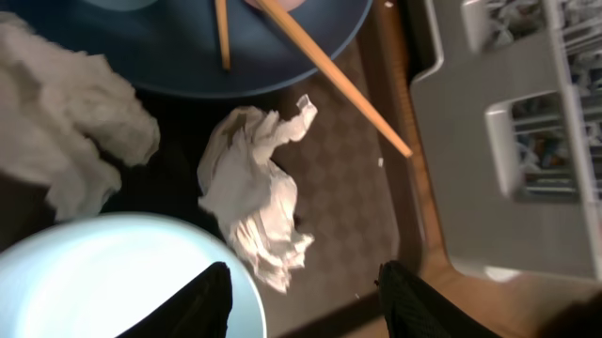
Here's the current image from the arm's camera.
<question>The gripper tips — how far from the white tissue at (268, 233)? Round it.</question>
<answer>3 inches</answer>
